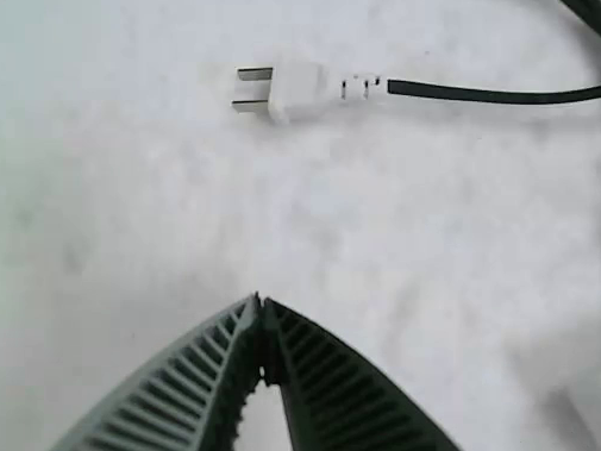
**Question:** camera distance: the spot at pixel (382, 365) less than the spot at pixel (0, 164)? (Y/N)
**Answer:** Y

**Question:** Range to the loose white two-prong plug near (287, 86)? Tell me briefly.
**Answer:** Estimated at 158 mm.

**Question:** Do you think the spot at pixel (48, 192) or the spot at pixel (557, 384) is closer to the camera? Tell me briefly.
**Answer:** The spot at pixel (557, 384) is the nearer one.

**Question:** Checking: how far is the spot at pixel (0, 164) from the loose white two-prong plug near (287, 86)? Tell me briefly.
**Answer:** About 97 mm apart.

